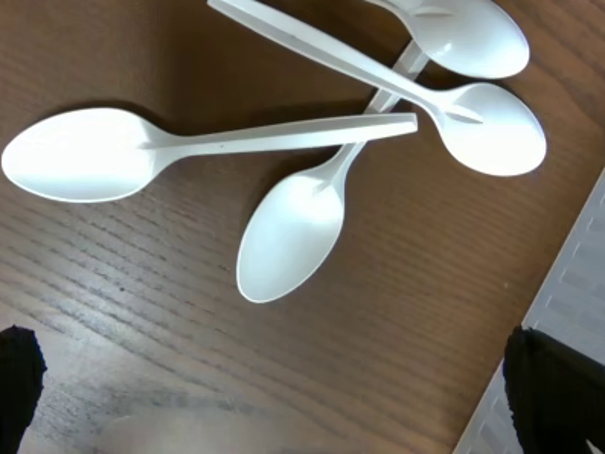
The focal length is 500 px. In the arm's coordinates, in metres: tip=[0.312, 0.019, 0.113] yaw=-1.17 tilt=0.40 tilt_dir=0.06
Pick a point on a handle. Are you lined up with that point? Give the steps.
Handle: at (332, 131)
Spot straight below the gripper: (225, 234)
Gap right in the picture ≈ 0.044 m
Gap up in the picture ≈ 0.045 m
Picture right, in the arm's axes = (cos(yaw), sin(yaw)) = (cos(-1.17), sin(-1.17)) = (0.390, -0.921)
Picture up, in the arm's axes = (-sin(yaw), cos(yaw)) = (0.921, 0.390)
Move = gap right × picture right + gap up × picture up = 0.044 × (0.390, -0.921) + 0.045 × (0.921, 0.390) = (0.059, -0.023) m
Target = tip + move = (0.312, 0.019) + (0.059, -0.023) = (0.371, -0.004) m
Length of the move = √(0.059² + (-0.023)²) = 0.063 m
Lined up (within 0.02 m)? 0.063 ≥ 0.02, so no
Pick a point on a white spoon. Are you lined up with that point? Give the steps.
White spoon: at (465, 32)
Spot straight below the gripper: (225, 234)
Gap right in the picture ≈ 0.103 m
Gap up in the picture ≈ 0.089 m
Picture right, in the arm's axes = (cos(yaw), sin(yaw)) = (cos(-1.17), sin(-1.17)) = (0.390, -0.921)
Picture up, in the arm's axes = (-sin(yaw), cos(yaw)) = (0.921, 0.390)
Move = gap right × picture right + gap up × picture up = 0.103 × (0.390, -0.921) + 0.089 × (0.921, 0.390) = (0.122, -0.060) m
Target = tip + move = (0.312, 0.019) + (0.122, -0.060) = (0.434, -0.041) m
Length of the move = √(0.122² + (-0.060)²) = 0.136 m
Lined up (within 0.02 m)? 0.136 ≥ 0.02, so no
